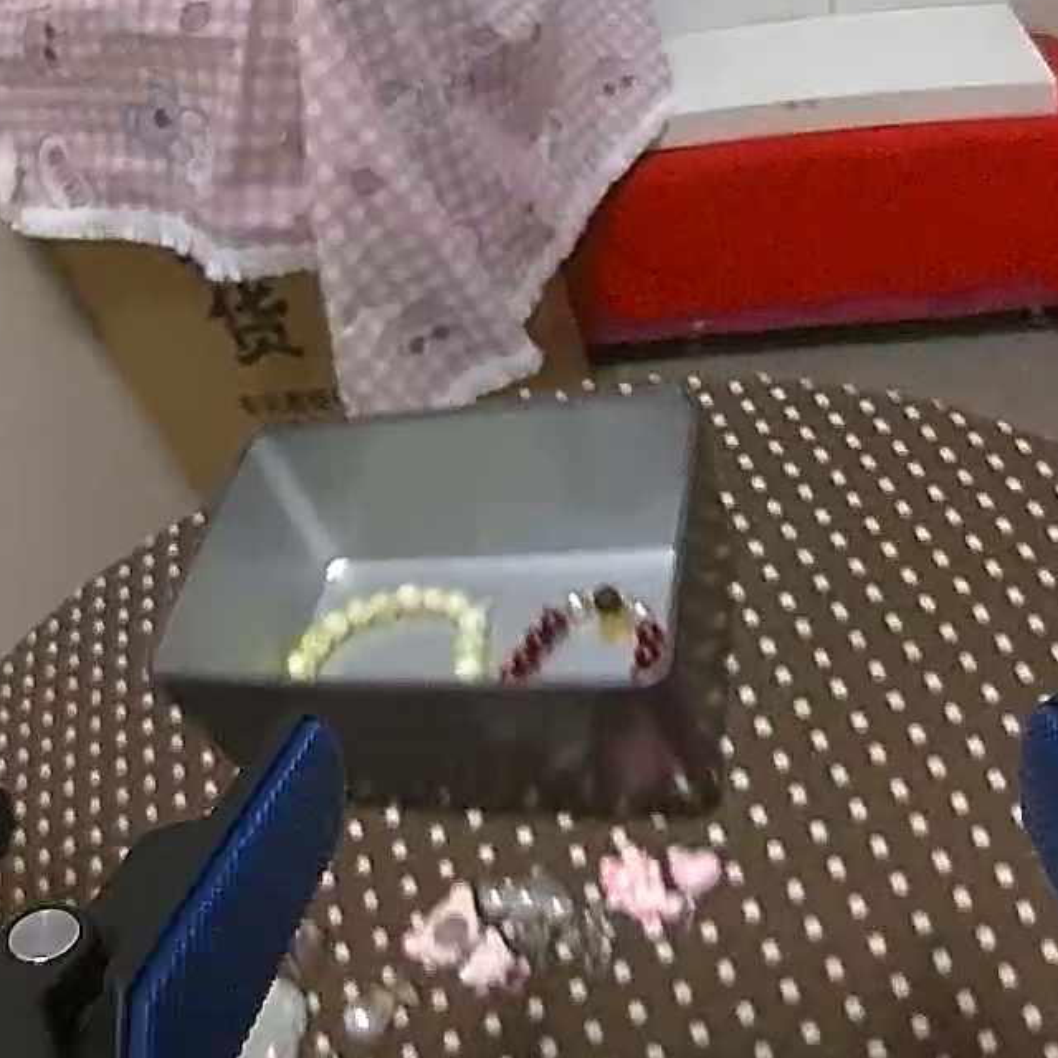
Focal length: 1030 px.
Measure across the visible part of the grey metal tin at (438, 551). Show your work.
Physical size ≈ 11.5 cm
Opposite edges: (438, 412), (438, 809)
Size in the image = 809 − 412 = 397 px
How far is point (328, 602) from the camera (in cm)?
33.9
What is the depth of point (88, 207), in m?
0.875
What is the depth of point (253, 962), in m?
0.083
